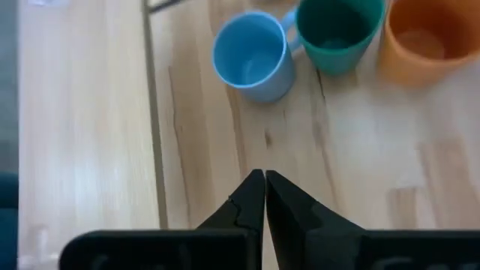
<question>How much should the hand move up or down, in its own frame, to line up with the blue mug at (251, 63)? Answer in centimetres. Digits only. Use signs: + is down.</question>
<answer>-3.7</answer>
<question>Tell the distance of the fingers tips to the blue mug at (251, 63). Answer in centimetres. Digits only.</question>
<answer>25.7</answer>
